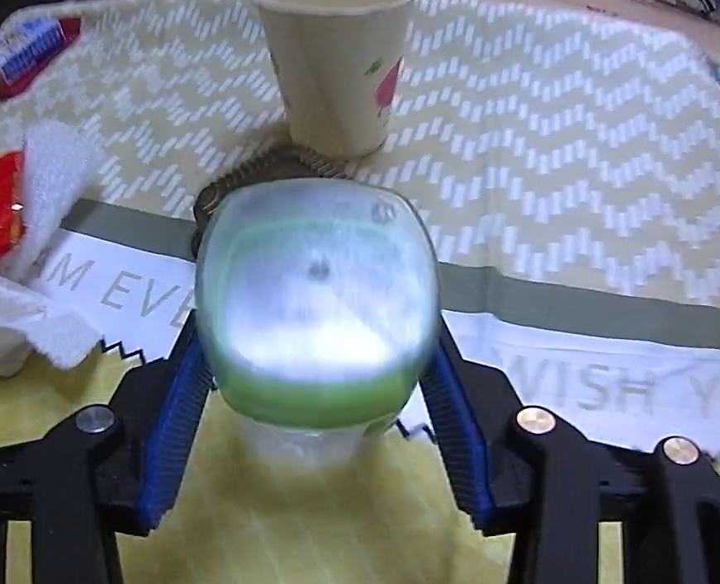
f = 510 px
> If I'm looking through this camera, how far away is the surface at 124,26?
35.2 cm
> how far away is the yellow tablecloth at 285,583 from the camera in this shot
13.8 cm
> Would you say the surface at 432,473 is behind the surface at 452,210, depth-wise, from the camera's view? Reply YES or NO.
NO
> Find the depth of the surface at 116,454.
7.2 cm
